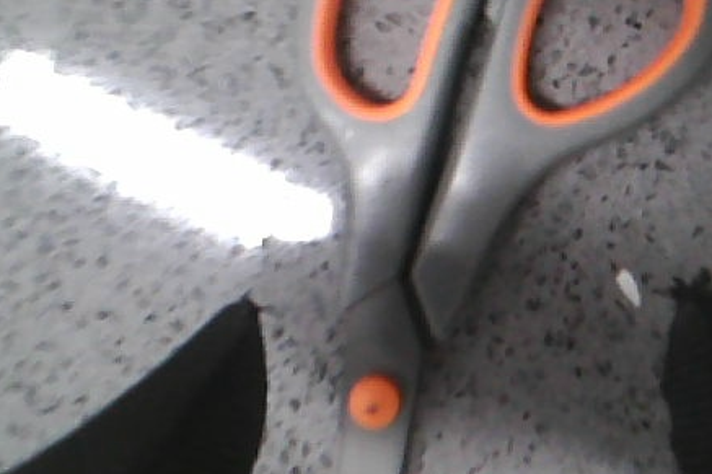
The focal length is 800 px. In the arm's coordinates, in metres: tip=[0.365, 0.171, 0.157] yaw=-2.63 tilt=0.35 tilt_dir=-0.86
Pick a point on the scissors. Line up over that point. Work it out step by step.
Scissors: pixel (430, 202)
Going straight down, the gripper lands at: (490, 291)
Gap right in the image ~ -0.010 m
Gap up in the image ~ 0.019 m
Image right, in the arm's axes = (cos(yaw), sin(yaw)) = (cos(-2.63), sin(-2.63)) = (-0.872, -0.490)
Image up, in the arm's axes = (-sin(yaw), cos(yaw)) = (0.490, -0.872)
Move = gap right * image right + gap up * image up = -0.010 * (-0.872, -0.490) + 0.019 * (0.490, -0.872) = (0.018, -0.012) m
New position = tip + move = (0.365, 0.171) + (0.018, -0.012) = (0.383, 0.159) m
Distance to move = sqrt(0.018**2 + (-0.012)**2) = 0.022 m
Lined up before the move (within 0.02 m)? 0.022 >= 0.02, so no
